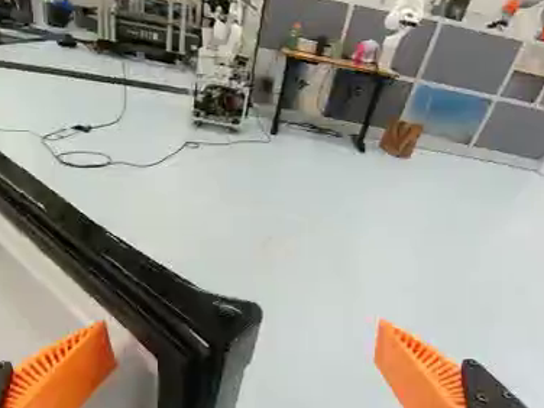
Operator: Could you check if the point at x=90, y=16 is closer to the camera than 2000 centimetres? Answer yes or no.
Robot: yes
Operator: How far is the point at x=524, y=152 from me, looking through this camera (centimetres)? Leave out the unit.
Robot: 422.5
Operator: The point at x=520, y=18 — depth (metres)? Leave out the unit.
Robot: 4.111
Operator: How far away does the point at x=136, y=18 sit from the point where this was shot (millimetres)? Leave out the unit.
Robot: 6168
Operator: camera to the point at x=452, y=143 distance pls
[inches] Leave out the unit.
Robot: 165.7
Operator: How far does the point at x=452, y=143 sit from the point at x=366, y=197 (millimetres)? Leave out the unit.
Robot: 2142
